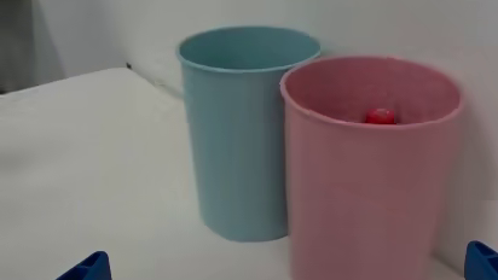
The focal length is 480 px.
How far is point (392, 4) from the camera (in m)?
0.489
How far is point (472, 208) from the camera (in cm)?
49.1
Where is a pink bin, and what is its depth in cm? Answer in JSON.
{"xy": [363, 221], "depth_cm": 40.9}
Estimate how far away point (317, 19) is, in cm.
58.0
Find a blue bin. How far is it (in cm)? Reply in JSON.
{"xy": [235, 111], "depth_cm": 48.6}
